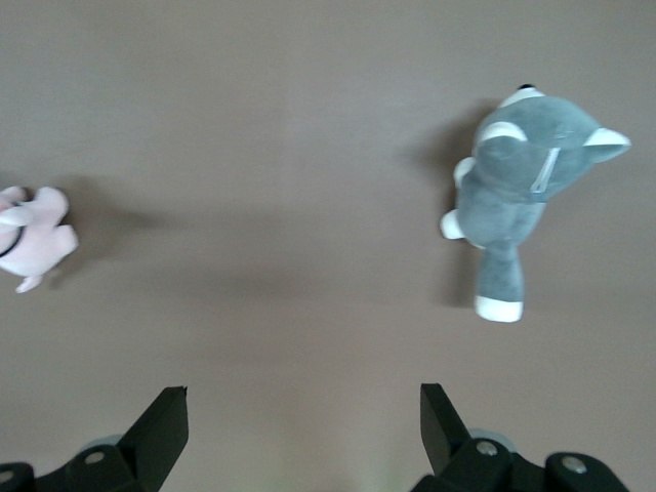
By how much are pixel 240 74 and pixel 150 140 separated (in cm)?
15.3

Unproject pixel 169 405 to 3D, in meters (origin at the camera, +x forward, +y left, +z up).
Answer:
(0.133, 0.054, -0.053)

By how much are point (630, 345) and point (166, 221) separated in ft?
2.340

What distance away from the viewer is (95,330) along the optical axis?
0.596 meters

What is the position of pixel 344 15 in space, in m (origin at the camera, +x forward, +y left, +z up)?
(0.504, -0.018, 0.297)

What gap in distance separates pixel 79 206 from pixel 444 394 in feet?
1.924

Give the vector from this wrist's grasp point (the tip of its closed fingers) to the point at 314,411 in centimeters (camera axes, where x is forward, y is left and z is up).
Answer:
(45.9, 1.5, -19.9)

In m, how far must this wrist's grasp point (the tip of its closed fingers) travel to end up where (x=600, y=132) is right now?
0.393

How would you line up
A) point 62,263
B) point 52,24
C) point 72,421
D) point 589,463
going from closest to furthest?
point 589,463, point 52,24, point 62,263, point 72,421

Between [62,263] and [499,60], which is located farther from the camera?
[62,263]

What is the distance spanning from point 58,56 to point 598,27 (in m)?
0.702

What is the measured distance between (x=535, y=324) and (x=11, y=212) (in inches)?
27.05

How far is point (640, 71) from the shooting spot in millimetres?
516

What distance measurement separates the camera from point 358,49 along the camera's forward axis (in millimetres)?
513

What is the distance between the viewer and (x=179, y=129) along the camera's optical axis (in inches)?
21.04

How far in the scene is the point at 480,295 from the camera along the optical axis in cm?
48.4

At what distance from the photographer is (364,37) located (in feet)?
1.672

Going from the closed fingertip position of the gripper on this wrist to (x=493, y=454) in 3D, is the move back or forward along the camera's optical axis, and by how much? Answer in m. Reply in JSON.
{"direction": "back", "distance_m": 0.064}

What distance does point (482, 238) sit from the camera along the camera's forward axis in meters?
0.496

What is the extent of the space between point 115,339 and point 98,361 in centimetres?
4.7

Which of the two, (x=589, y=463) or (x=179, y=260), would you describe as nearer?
(x=589, y=463)

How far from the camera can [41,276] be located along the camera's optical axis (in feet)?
1.813

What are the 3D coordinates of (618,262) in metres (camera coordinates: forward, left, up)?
(0.569, -0.417, -0.022)

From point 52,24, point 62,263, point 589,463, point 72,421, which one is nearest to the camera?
point 589,463

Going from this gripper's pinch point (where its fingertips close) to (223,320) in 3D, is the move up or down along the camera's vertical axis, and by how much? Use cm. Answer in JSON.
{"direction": "down", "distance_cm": 4.9}

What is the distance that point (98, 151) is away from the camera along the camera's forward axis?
1.775ft
